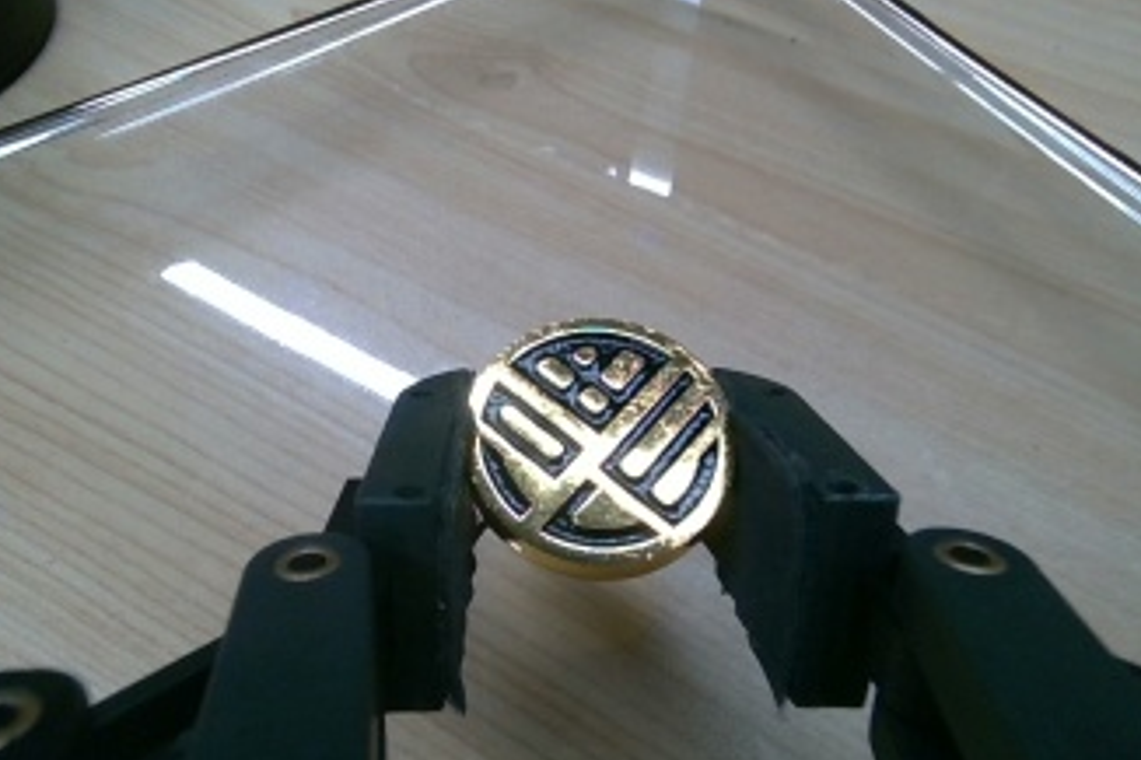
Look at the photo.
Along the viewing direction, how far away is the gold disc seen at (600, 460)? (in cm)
approx. 8.4 centimetres
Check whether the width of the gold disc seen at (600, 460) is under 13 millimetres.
no
